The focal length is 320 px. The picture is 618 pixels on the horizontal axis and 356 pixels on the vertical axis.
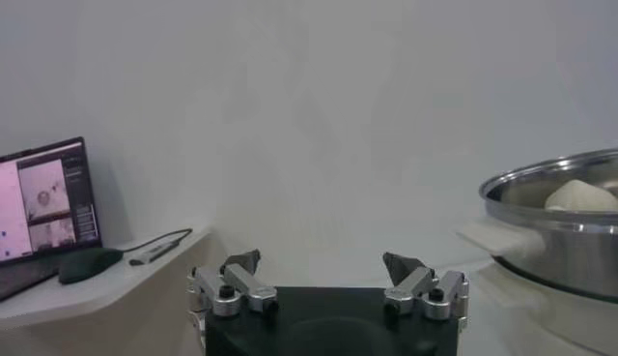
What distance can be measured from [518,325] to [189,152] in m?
0.675

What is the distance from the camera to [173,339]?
2.591 ft

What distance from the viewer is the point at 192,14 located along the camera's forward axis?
697 mm

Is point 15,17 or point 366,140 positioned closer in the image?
point 366,140

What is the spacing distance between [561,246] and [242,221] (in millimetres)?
592

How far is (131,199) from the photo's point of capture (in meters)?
0.758

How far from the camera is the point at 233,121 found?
709 mm

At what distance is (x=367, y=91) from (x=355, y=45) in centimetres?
9.8

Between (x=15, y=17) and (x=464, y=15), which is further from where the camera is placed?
(x=15, y=17)

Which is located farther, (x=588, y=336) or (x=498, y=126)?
(x=498, y=126)

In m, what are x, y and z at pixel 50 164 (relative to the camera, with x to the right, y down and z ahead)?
(-0.578, -0.032, 0.699)

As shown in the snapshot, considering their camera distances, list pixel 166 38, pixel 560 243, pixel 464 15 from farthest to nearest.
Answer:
pixel 166 38 > pixel 464 15 > pixel 560 243

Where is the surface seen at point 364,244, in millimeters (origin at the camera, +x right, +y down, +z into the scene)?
(121, 144, 710)

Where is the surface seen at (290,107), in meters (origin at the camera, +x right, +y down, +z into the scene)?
(-0.044, -0.155, 0.693)

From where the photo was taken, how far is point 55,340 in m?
0.830

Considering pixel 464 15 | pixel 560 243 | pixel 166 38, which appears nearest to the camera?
pixel 560 243

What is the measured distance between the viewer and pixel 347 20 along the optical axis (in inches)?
26.16

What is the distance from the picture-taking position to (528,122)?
641 mm

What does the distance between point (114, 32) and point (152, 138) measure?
255mm

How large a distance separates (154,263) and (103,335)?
0.495 metres

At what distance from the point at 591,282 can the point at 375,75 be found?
1.680ft

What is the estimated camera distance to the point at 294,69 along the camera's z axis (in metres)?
0.684

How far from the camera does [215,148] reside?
2.363ft
